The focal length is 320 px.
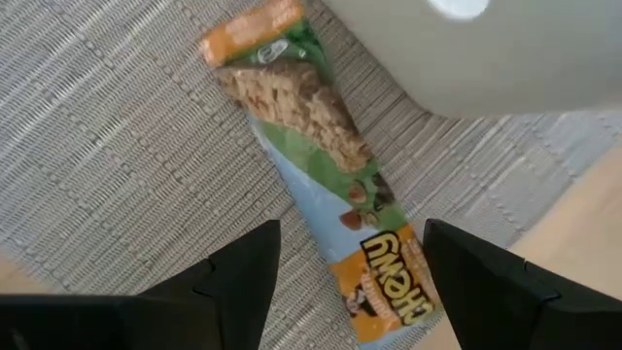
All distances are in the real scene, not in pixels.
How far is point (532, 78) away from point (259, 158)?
0.084 m

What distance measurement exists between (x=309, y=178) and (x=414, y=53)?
0.163ft

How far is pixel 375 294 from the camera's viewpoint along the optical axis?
0.348ft

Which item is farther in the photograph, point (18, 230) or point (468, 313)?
point (18, 230)

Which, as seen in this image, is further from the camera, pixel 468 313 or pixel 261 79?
pixel 261 79

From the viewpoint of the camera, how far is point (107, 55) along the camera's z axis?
10.9cm

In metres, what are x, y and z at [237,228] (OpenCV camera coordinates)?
(-0.028, 0.019, 0.115)

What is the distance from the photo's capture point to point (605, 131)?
13.3 cm

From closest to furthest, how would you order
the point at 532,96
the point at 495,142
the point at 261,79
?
the point at 532,96, the point at 261,79, the point at 495,142

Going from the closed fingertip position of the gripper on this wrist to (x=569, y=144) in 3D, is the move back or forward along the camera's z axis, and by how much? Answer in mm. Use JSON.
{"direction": "forward", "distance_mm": 22}

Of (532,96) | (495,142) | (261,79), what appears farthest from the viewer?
(495,142)

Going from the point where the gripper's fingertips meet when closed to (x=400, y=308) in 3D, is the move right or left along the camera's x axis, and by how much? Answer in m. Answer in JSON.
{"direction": "right", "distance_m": 0.019}

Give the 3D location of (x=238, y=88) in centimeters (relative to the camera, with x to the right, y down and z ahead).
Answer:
(-2.5, -3.0, 10.4)

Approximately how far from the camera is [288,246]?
11.7cm

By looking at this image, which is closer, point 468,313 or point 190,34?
point 468,313

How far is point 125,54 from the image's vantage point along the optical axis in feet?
0.358

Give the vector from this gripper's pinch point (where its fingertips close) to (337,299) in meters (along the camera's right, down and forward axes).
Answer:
(-0.001, 0.027, 0.010)

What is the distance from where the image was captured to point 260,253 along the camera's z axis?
8.3cm

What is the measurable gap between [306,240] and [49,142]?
96 millimetres

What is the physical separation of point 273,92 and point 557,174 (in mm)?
122

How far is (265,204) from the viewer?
0.380 feet

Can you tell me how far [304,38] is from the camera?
0.105 m

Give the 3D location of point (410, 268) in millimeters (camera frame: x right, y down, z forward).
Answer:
(33, 31, 107)

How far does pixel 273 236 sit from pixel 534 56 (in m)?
0.077

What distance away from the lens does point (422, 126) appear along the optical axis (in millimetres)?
122

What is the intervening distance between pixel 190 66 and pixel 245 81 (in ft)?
0.082

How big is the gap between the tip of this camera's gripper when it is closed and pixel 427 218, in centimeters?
3.7
